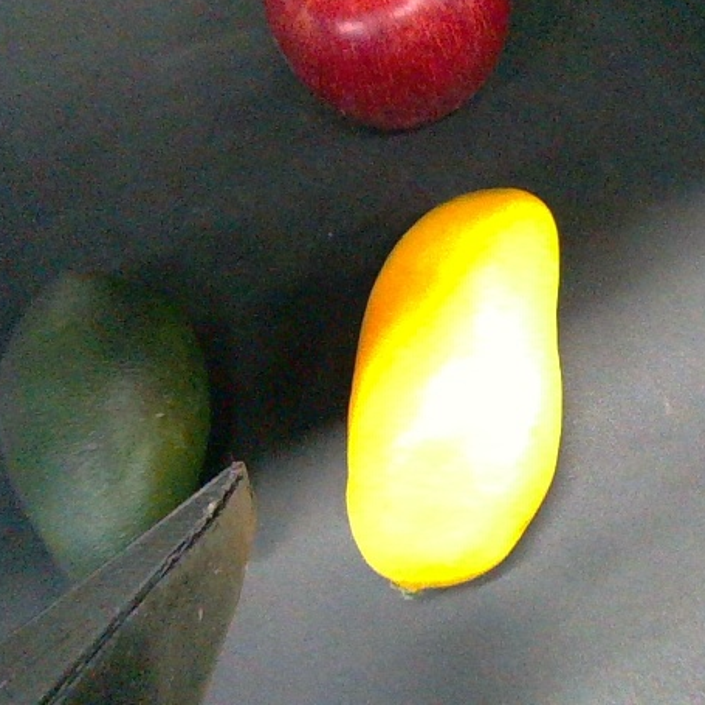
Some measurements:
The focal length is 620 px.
Question: In the wrist image, what vertical offset does the red apple have from the end effector's pointing axis?
Answer: up 59 mm

Question: Is the gripper pointing at the mango tightly enough, meaning within 10 mm?
Answer: nope

Question: Which way is the green fruit, left or right of the gripper jaws?
Answer: left

Question: Is the red apple still farther away than 200 mm along the line the tool tip is pointing?
Answer: nope

Question: how far is the mango in front of gripper along the direction its pointing
Answer: around 53 mm

Question: Is the green fruit still farther away than 80 mm along the line the tool tip is pointing?
Answer: nope

